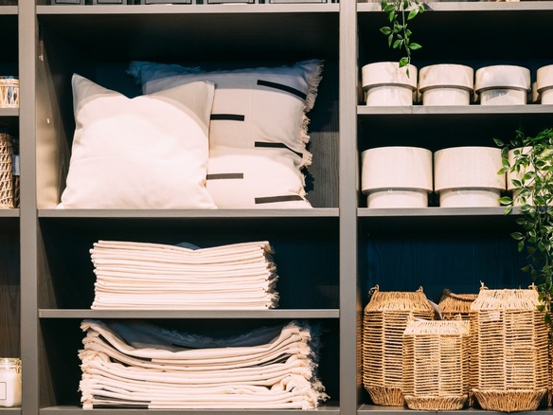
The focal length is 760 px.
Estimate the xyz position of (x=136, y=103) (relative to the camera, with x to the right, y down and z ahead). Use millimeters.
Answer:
(-386, -287, 2122)

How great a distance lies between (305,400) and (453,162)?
0.73 m

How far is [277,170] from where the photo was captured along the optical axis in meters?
2.13

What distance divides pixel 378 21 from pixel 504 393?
3.34ft

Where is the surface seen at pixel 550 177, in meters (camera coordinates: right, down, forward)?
(0.69, -0.08, 1.89)

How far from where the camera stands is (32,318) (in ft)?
6.65

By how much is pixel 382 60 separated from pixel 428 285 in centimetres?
70

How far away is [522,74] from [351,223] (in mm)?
609

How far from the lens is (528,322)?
6.18 feet

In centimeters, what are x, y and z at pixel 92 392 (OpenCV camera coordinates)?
(-49, 49, 203)

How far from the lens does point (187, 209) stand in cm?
200

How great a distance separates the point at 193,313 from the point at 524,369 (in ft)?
2.79

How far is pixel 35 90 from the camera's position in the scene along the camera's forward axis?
6.69ft

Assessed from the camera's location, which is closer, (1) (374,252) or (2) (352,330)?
(2) (352,330)

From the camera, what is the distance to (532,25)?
204cm

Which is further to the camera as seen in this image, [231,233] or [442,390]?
[231,233]

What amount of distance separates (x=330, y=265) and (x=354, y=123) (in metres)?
0.57

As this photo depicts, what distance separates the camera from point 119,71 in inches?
97.4

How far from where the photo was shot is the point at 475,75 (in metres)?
2.06

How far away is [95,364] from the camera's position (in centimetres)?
206
